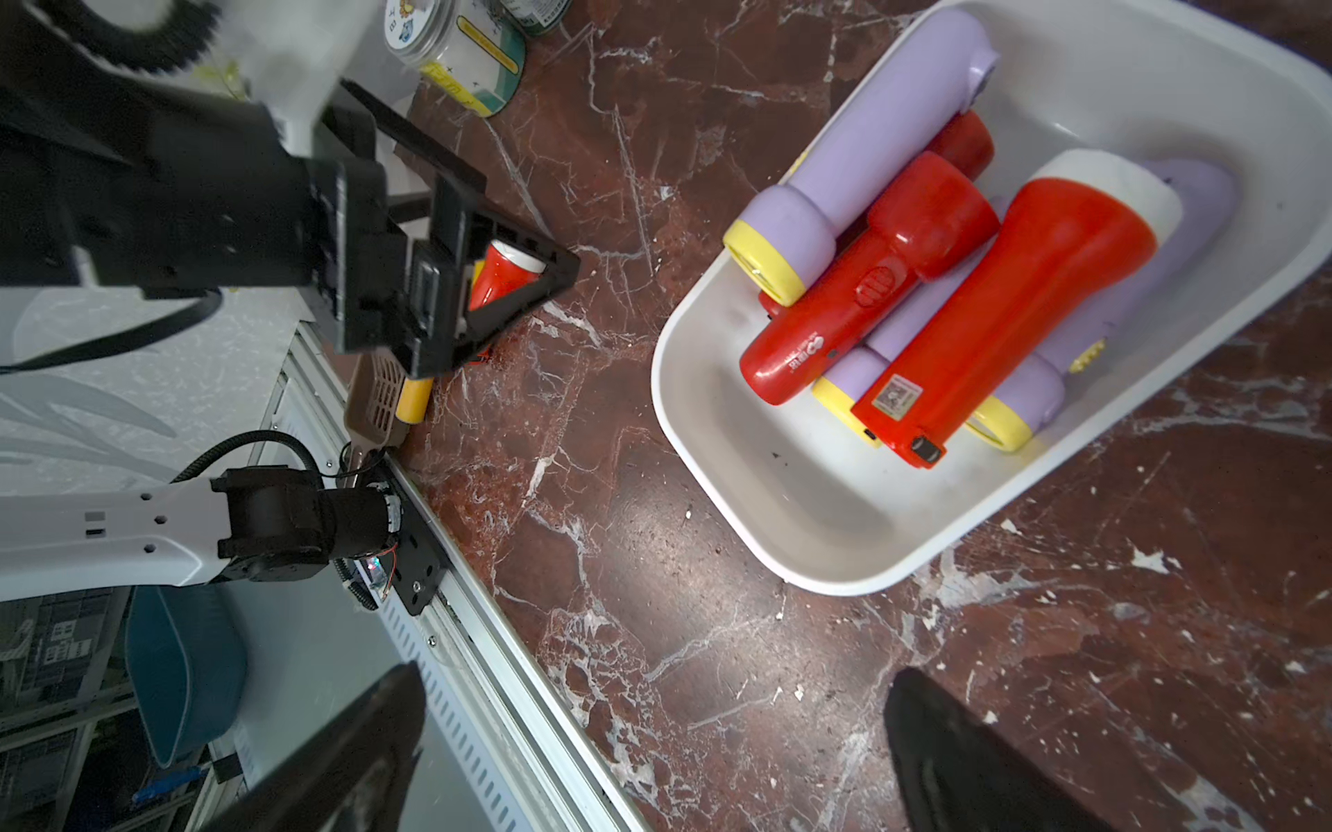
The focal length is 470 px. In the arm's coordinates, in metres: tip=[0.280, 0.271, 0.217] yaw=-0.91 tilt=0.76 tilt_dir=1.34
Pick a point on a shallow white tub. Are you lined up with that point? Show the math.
Shallow white tub: at (806, 496)
Going straight down, the gripper lands at: (816, 562)
Offset right in the image ≈ -0.016 m
Offset up in the image ≈ 0.027 m
Image right, in the arm's axes = (cos(yaw), sin(yaw)) = (cos(-0.91), sin(-0.91)) = (0.614, -0.790)
Image up, in the arm's axes = (-sin(yaw), cos(yaw)) = (0.790, 0.614)
Move = offset right × image right + offset up × image up = -0.016 × (0.614, -0.790) + 0.027 × (0.790, 0.614) = (0.012, 0.029) m
Target = tip + move = (0.280, 0.271) + (0.012, 0.029) = (0.292, 0.300) m
Distance to move = √(0.012² + 0.029²) = 0.031 m
Lined up (within 0.02 m)? 0.031 ≥ 0.02, so no
